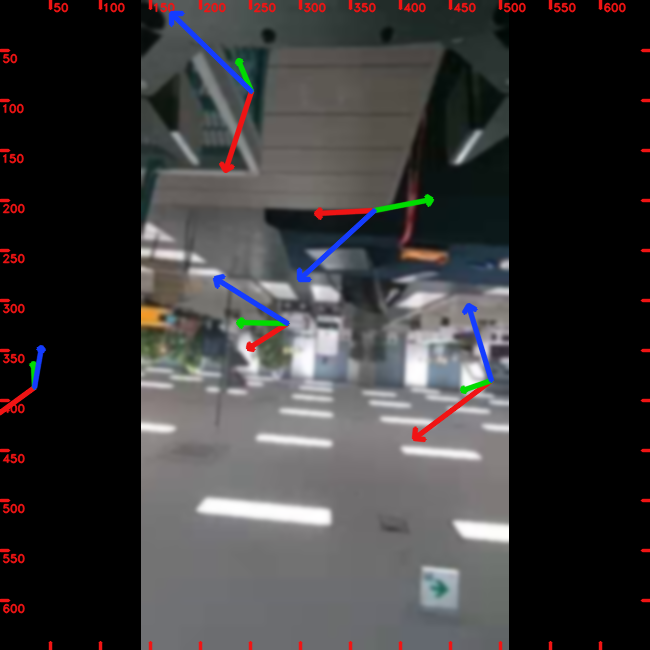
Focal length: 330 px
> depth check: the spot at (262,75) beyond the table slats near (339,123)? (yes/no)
No
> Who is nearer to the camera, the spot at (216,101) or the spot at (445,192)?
The spot at (216,101)
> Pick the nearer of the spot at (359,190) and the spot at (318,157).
The spot at (318,157)
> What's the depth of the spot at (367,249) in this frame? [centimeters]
118.1 centimeters
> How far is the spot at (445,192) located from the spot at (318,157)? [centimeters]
62.3 centimeters
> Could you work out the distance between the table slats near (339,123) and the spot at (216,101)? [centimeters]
30.2 centimeters
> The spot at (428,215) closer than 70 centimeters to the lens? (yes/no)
No
